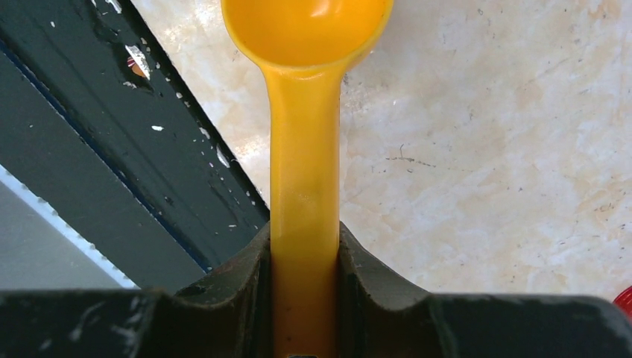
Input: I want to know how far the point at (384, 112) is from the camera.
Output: 183 mm
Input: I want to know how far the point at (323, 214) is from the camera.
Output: 105 mm
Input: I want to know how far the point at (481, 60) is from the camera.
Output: 169 mm
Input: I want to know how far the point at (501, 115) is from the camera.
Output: 186 mm
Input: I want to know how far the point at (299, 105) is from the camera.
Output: 104 mm
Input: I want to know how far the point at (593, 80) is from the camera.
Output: 177 mm
